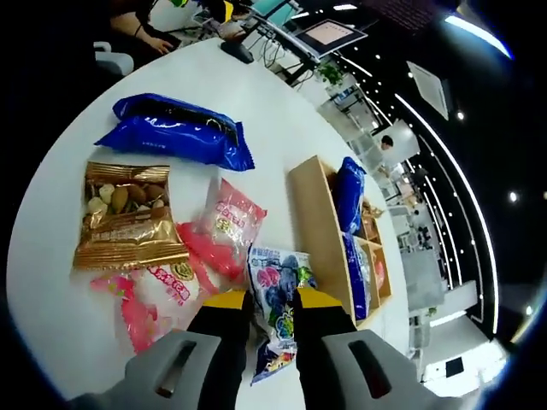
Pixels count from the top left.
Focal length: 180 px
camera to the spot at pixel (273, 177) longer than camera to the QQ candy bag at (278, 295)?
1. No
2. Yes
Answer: 2
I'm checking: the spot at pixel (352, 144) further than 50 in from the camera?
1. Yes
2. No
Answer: 1
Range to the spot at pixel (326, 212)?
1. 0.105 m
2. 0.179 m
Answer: 2
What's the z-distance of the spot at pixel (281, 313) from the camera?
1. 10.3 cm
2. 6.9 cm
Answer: 1
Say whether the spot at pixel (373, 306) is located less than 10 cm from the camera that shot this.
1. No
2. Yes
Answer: 1
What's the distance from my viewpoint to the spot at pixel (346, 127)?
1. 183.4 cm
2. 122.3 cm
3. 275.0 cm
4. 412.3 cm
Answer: 4
